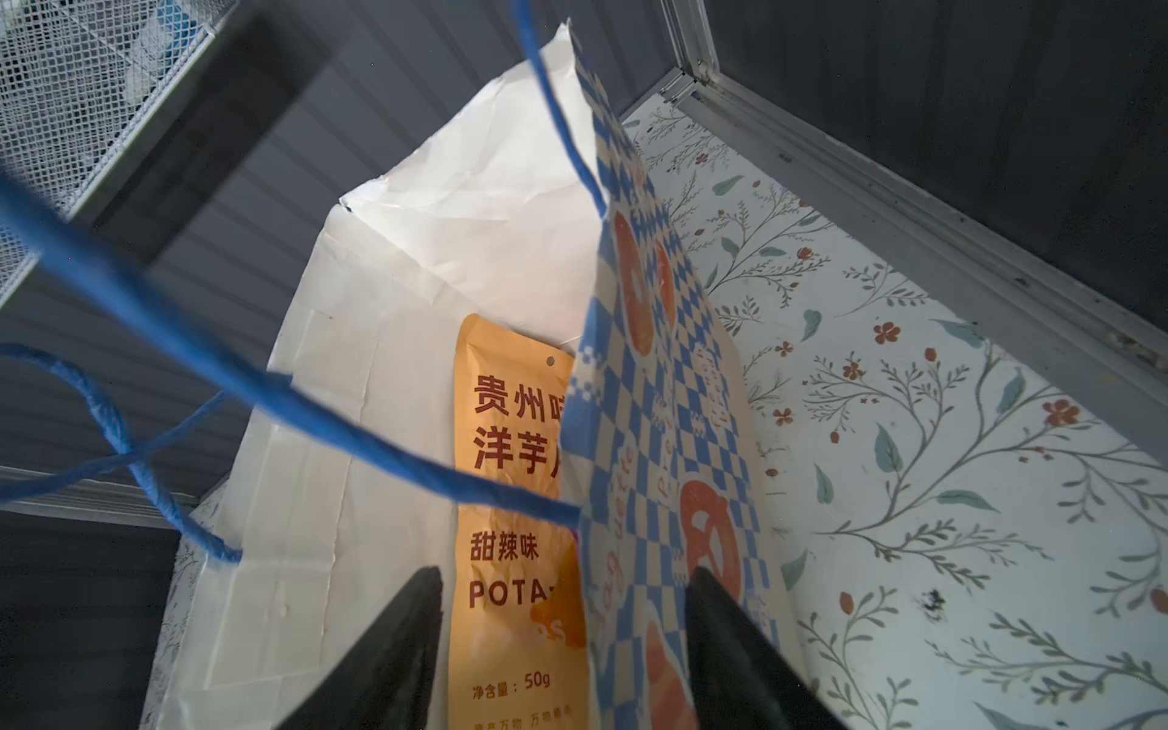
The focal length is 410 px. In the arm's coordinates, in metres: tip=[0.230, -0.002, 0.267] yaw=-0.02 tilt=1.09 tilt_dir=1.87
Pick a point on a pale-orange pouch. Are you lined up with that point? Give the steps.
Pale-orange pouch: pixel (505, 443)
Where the gripper would land if it went straight down: (749, 604)
Offset right in the picture ≈ -0.096 m
Offset up in the picture ≈ 0.080 m
Picture right, in the arm's axes = (cos(yaw), sin(yaw)) = (cos(-0.02), sin(-0.02)) = (1.000, -0.020)
Picture up, in the arm's axes = (-sin(yaw), cos(yaw)) = (0.020, 1.000)
Move = offset right × picture right + offset up × picture up = -0.096 × (1.000, -0.020) + 0.080 × (0.020, 1.000) = (-0.094, 0.082) m
Goal = tip + move = (0.230, -0.002) + (-0.094, 0.082) = (0.136, 0.080) m
Length of the move = √((-0.094)² + 0.082²) = 0.125 m
Lined up (within 0.02 m)? 0.125 ≥ 0.02, so no
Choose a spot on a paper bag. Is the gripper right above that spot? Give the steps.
Paper bag: pixel (411, 253)
Where the gripper would land if it went straight down: (749, 604)
Offset right in the picture ≈ -0.121 m
Offset up in the picture ≈ 0.178 m
Picture right, in the arm's axes = (cos(yaw), sin(yaw)) = (cos(-0.02), sin(-0.02)) = (1.000, -0.020)
Picture up, in the arm's axes = (-sin(yaw), cos(yaw)) = (0.020, 1.000)
Move = offset right × picture right + offset up × picture up = -0.121 × (1.000, -0.020) + 0.178 × (0.020, 1.000) = (-0.117, 0.180) m
Goal = tip + move = (0.230, -0.002) + (-0.117, 0.180) = (0.113, 0.178) m
Length of the move = √((-0.117)² + 0.180²) = 0.215 m
Lined up (within 0.02 m)? 0.215 ≥ 0.02, so no
